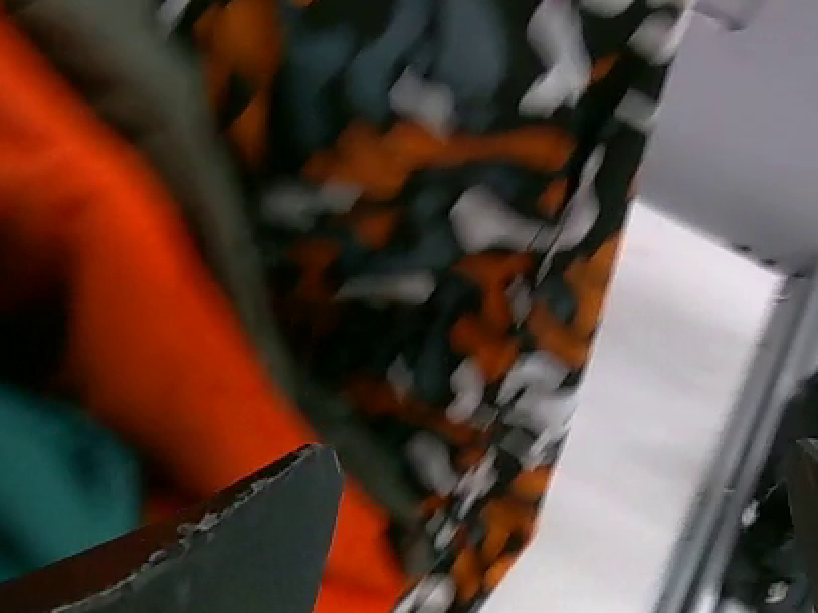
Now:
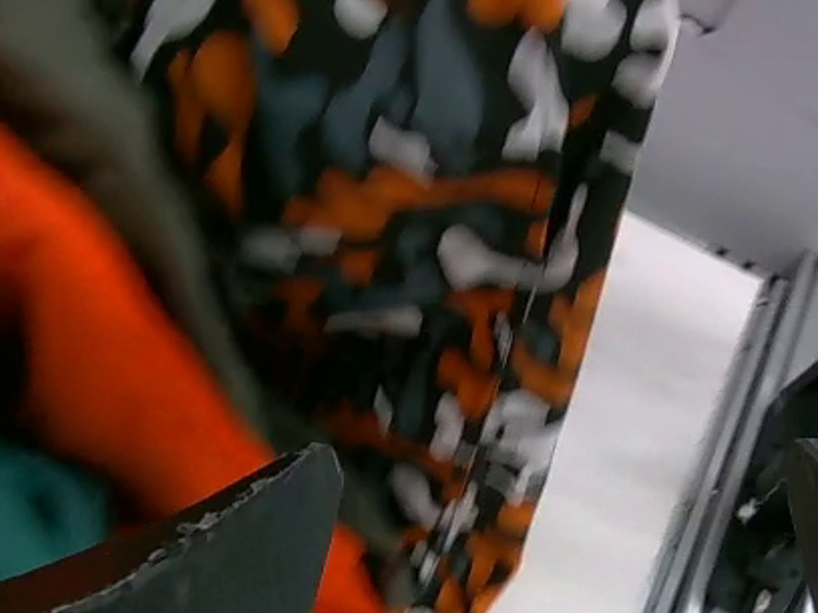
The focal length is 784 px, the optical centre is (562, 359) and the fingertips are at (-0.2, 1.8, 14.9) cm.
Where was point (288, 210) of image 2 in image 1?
[309, 164]
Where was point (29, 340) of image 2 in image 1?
[73, 303]
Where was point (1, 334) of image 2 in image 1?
[44, 296]
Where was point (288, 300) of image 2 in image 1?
[303, 264]
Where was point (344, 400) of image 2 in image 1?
[363, 368]
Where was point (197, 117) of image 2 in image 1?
[225, 70]
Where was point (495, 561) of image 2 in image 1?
[510, 529]
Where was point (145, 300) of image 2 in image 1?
[188, 262]
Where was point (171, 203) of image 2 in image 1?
[214, 163]
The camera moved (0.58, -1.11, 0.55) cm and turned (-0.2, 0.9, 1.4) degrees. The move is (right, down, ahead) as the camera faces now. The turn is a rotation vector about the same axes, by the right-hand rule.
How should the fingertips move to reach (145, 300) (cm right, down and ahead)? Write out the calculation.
In image 1: (188, 262)
Lens distortion: small
With the camera's turn undone = (188, 262) rotated by (0.2, -0.9, -1.4) degrees = (170, 268)
Disparity in y = 268 − 300 = -32 px
Pixels from centre = 268 − 359 = -91 px
Depth = (focal length × move down − pixels from centre × move ahead) / disparity = (784 × (-1.11) − (-91) × 0.55) / (-32) = (-870.24 − (-50.05)) / (-32) = -820.19 / (-32) = 25.6 cm
Right of the camera = (x − centre x) × depth / focal length = (145 − 562) × 25.6 / 784 = -13.6 cm
Down from the camera = (y − centre y) × depth / focal length = (300 − 359) × 25.6 / 784 = -1.9 cm
Offset = (right, down, depth) − fingertips = (-13.6, -1.9, 25.6) − (-0.2, 1.8, 14.9) = (-13.4, -3.7, 10.7) cm
Is that point where the fingertips would close? no
